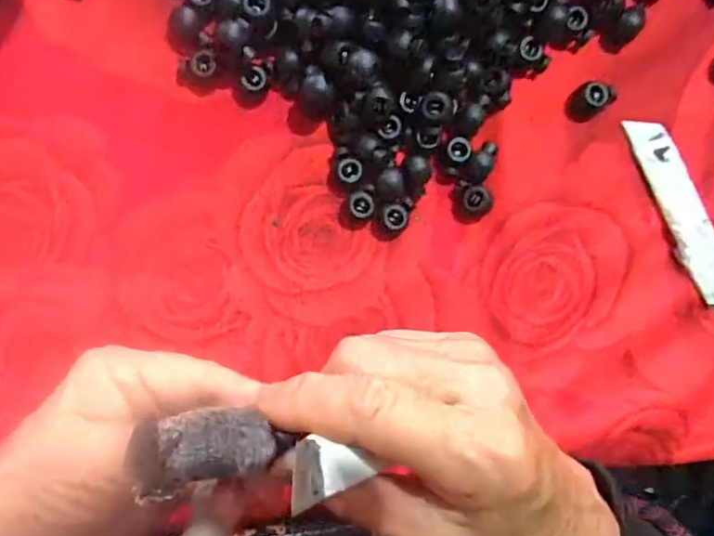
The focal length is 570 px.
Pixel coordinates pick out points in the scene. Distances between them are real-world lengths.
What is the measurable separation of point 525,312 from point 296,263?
0.114 meters

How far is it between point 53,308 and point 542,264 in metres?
0.236

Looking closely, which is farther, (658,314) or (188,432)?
(658,314)

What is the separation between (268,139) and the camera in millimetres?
278

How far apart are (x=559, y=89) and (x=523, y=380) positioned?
5.62 inches

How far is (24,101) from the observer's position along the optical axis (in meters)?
0.260

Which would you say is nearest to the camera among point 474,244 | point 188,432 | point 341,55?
point 188,432

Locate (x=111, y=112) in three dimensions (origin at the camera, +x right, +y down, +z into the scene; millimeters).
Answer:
(-115, -72, 266)

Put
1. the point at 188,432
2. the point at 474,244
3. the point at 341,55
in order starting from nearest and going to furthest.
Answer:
the point at 188,432 < the point at 341,55 < the point at 474,244

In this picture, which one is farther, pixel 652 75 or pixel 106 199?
pixel 652 75

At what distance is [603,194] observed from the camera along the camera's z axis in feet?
0.949

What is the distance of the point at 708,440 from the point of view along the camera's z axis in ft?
0.958

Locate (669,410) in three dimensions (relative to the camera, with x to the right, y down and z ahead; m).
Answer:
(0.155, 0.071, 0.286)

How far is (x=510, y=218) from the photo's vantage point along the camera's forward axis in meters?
0.285

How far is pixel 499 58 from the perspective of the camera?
0.274 m

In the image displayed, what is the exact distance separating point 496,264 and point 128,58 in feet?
0.656

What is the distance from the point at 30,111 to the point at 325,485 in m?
0.219

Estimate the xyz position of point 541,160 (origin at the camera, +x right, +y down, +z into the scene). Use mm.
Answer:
(90, -52, 287)

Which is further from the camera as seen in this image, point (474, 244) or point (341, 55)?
point (474, 244)

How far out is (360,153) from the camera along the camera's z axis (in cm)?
27.2

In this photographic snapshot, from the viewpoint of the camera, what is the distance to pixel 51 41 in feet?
0.858

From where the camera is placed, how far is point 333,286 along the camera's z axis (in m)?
0.279

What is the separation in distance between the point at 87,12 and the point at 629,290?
29.1cm
